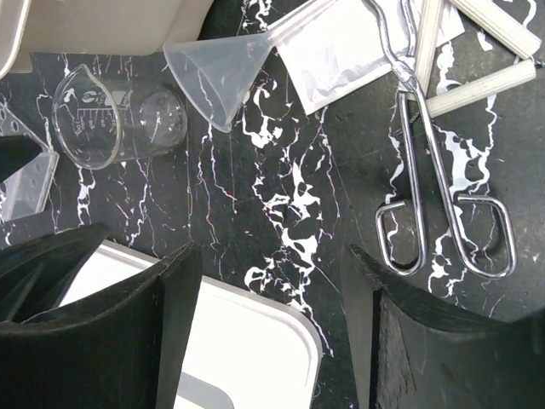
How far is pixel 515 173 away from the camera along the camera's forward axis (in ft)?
0.639

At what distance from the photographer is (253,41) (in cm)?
22.1

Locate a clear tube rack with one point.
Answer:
[31, 184]

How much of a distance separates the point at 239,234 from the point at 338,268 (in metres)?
0.080

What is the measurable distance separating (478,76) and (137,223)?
281 millimetres

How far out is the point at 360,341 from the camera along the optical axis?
0.357 ft

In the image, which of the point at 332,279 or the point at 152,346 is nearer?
the point at 152,346

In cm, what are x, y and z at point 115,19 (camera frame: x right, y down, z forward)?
(-7.7, -9.1, 18.5)

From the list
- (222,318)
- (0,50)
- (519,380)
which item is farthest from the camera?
(222,318)

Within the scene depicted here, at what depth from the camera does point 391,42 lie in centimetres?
20.2

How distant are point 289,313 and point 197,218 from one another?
0.104 metres

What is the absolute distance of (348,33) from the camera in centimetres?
21.1

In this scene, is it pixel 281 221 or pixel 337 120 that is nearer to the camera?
pixel 337 120

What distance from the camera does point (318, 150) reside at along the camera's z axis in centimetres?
24.1

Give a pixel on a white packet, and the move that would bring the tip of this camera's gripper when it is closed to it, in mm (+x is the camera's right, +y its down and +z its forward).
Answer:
(344,51), offset (43, -108, 65)

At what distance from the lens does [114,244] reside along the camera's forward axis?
0.346m

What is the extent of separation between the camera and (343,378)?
0.277 m

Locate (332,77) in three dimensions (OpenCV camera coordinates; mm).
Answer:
(36, -76, 221)

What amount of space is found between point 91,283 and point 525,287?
0.361 meters
